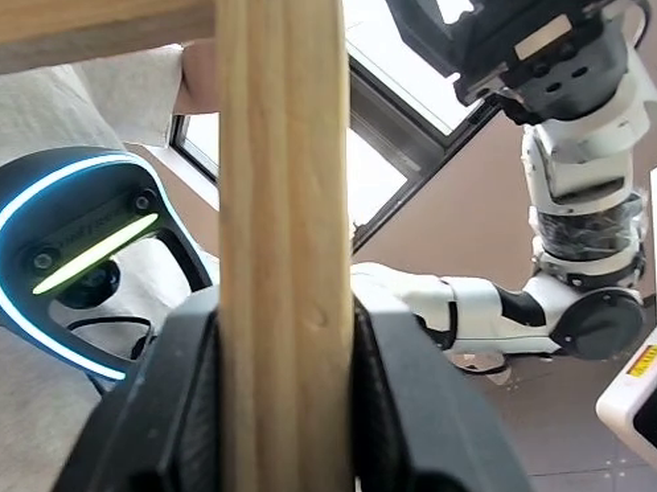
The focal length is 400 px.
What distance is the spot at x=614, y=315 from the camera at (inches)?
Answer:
14.3 in
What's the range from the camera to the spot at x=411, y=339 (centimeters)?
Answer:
7.2 cm
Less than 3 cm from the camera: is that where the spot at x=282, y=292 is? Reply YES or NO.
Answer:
NO
